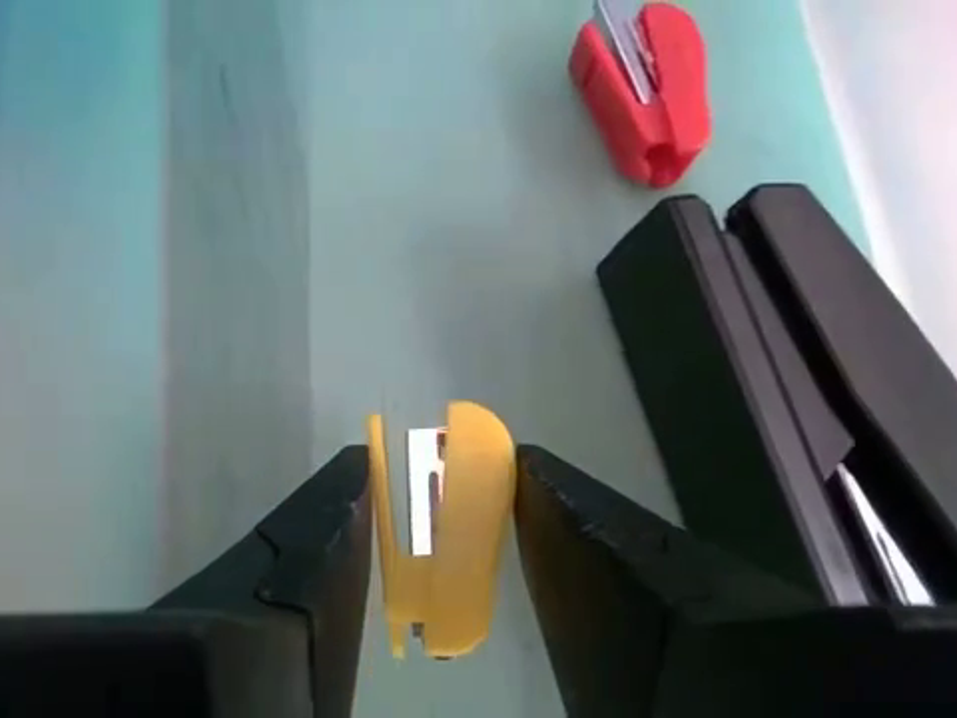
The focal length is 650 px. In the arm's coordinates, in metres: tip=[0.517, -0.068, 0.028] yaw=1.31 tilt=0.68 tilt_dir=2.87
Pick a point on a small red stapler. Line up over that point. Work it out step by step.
Small red stapler: at (640, 82)
Spot straight below the gripper: (447, 470)
Gap right in the picture ~ 0.049 m
Gap up in the picture ~ 0.092 m
Picture right, in the arm's axes = (cos(yaw), sin(yaw)) = (cos(1.31), sin(1.31)) = (0.258, 0.966)
Picture up, in the arm's axes = (-sin(yaw), cos(yaw)) = (-0.966, 0.258)
Move = gap right * picture right + gap up * picture up = 0.049 * (0.258, 0.966) + 0.092 * (-0.966, 0.258) = (-0.076, 0.071) m
Goal = tip + move = (0.517, -0.068) + (-0.076, 0.071) = (0.441, 0.003) m
Length of the move = sqrt((-0.076)**2 + 0.071**2) = 0.104 m
Already lined up (within 0.02 m)? 0.104 >= 0.02, so no
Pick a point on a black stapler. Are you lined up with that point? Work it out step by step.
Black stapler: at (796, 379)
Spot straight below the gripper: (447, 470)
Gap right in the picture ~ 0.065 m
Gap up in the picture ~ 0.017 m
Picture right, in the arm's axes = (cos(yaw), sin(yaw)) = (cos(1.31), sin(1.31)) = (0.258, 0.966)
Picture up, in the arm's axes = (-sin(yaw), cos(yaw)) = (-0.966, 0.258)
Move = gap right * picture right + gap up * picture up = 0.065 * (0.258, 0.966) + 0.017 * (-0.966, 0.258) = (0.000, 0.067) m
Goal = tip + move = (0.517, -0.068) + (0.000, 0.067) = (0.517, -0.001) m
Length of the move = sqrt(0.000**2 + 0.067**2) = 0.067 m
Lined up (within 0.02 m)? 0.067 >= 0.02, so no
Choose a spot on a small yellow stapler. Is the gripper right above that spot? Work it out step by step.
Small yellow stapler: at (441, 523)
Spot straight below the gripper: (447, 470)
Gap right in the picture ~ -0.002 m
Gap up in the picture ~ -0.009 m
Picture right, in the arm's axes = (cos(yaw), sin(yaw)) = (cos(1.31), sin(1.31)) = (0.258, 0.966)
Picture up, in the arm's axes = (-sin(yaw), cos(yaw)) = (-0.966, 0.258)
Move = gap right * picture right + gap up * picture up = -0.002 * (0.258, 0.966) + (-0.009) * (-0.966, 0.258) = (0.008, -0.004) m
Goal = tip + move = (0.517, -0.068) + (0.008, -0.004) = (0.525, -0.072) m
Length of the move = sqrt(0.008**2 + (-0.004)**2) = 0.009 m
Lined up (within 0.02 m)? 0.009 < 0.02, so yes
